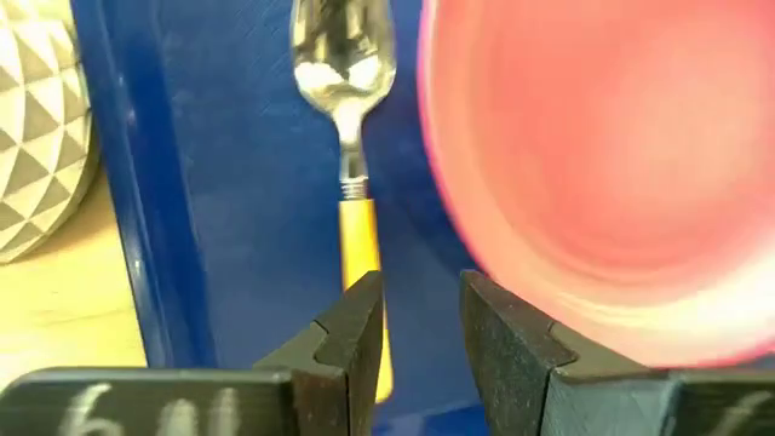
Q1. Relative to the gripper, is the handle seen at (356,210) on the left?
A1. yes

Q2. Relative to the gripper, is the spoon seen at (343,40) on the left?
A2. yes

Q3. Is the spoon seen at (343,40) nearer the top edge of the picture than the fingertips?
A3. yes

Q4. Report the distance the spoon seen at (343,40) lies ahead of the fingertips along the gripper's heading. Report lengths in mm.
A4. 77 millimeters

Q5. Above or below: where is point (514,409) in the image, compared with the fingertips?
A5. below

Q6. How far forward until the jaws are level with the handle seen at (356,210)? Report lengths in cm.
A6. 6.7 centimeters

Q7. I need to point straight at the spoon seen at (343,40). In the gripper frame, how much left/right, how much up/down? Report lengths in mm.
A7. left by 29 millimeters and up by 70 millimeters

